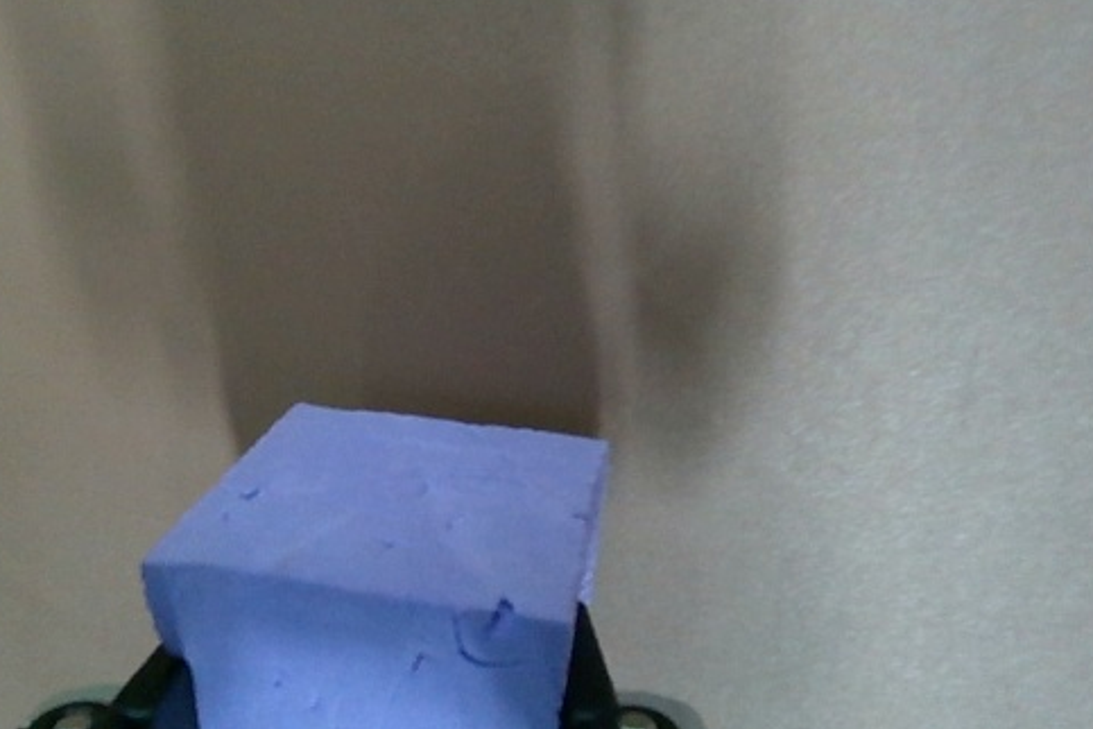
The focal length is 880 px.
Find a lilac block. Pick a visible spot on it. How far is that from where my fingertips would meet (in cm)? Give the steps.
Where the fingertips would meet: pixel (388, 672), depth ≈ 16.4 cm
Lilac block: pixel (374, 585), depth ≈ 11.8 cm
Forward = object depth - fingertip depth = 11.8 - 16.4 = -4.6 cm
Right of the fingertips ≈ 0.1 cm
Down from the fingertips ≈ -2.9 cm
Total distance = √(forward² + right² + down²) = √((-4.6)² + 0.1² + (-2.9)²) = 5.4 cm
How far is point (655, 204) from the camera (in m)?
0.153
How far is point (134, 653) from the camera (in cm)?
22.3
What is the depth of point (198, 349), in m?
0.189
